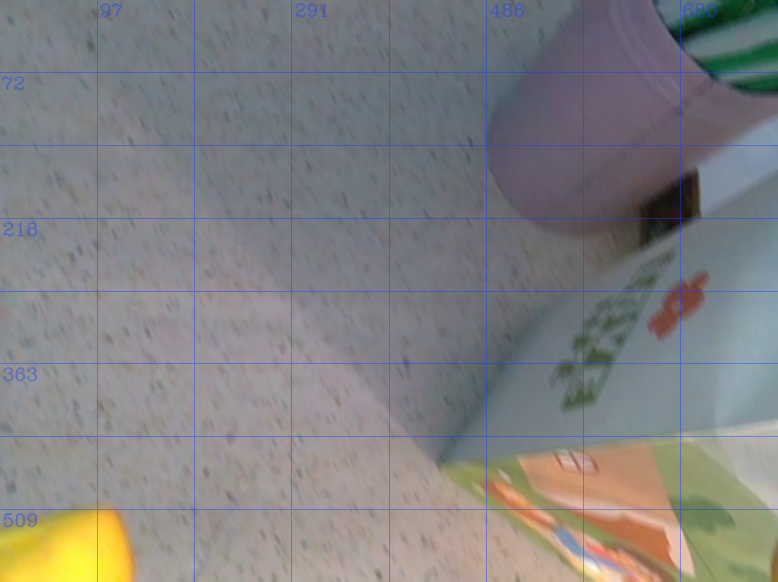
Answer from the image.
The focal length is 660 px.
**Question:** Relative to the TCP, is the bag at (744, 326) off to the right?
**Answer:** Yes.

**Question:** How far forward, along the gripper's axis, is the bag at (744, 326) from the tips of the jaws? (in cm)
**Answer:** 8.0 cm.

